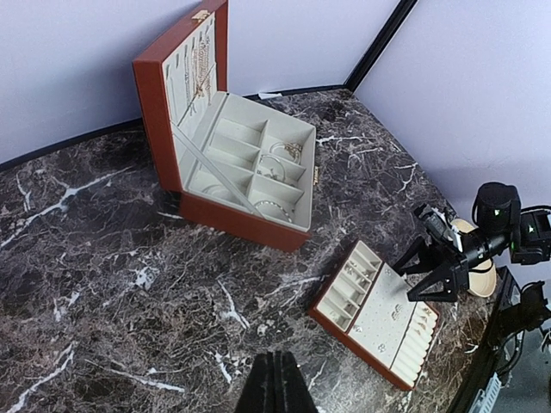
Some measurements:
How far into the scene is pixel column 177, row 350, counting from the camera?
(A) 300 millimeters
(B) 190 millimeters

A

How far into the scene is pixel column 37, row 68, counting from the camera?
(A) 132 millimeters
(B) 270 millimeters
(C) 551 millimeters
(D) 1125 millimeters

B

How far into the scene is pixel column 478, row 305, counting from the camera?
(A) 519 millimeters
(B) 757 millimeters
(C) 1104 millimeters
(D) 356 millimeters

A

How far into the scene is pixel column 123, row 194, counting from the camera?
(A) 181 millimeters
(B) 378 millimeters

B

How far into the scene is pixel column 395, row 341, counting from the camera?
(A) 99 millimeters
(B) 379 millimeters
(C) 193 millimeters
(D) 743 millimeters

B

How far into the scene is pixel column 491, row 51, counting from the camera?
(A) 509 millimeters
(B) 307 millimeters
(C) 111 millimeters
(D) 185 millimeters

A

